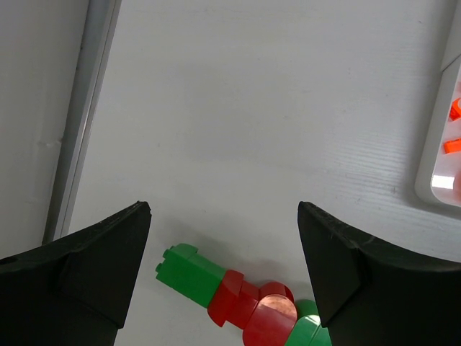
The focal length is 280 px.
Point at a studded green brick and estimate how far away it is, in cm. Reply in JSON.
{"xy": [192, 275], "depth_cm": 26.4}
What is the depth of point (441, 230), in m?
0.266
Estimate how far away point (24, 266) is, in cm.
6.9
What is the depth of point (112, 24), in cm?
38.6
